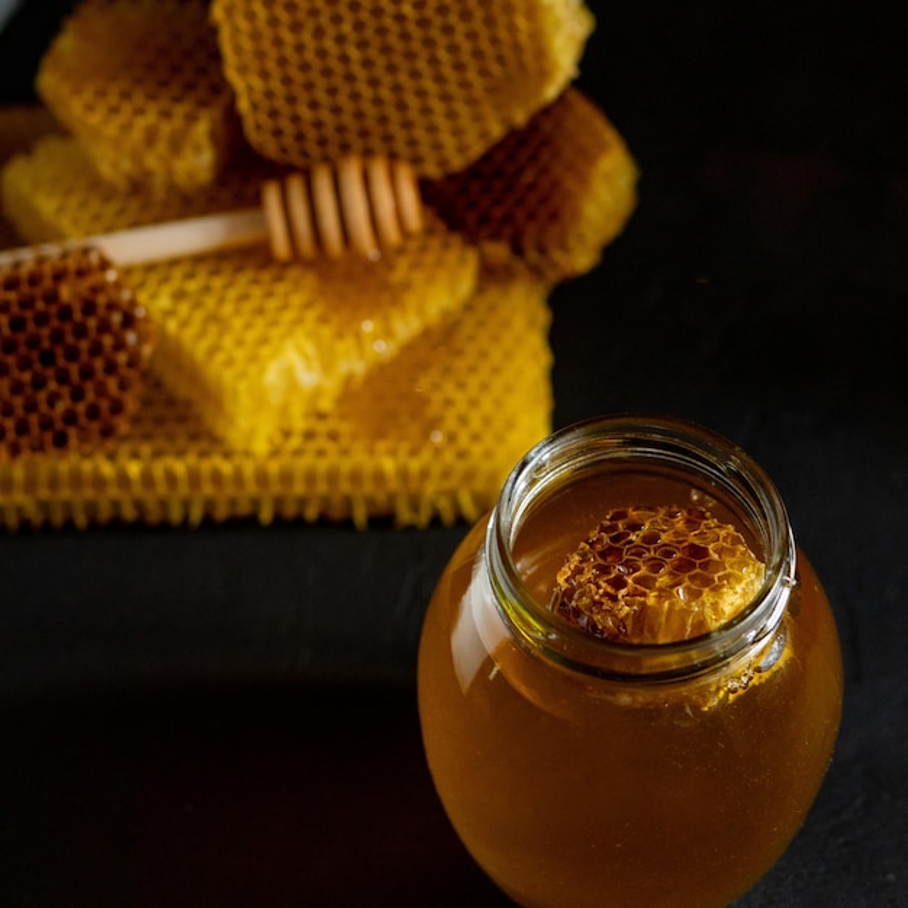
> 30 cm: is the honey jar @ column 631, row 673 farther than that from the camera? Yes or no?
Yes
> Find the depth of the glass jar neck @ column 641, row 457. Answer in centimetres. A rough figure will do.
46 cm
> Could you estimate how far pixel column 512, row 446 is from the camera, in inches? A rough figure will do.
23 in
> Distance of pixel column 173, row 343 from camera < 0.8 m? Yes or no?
Yes
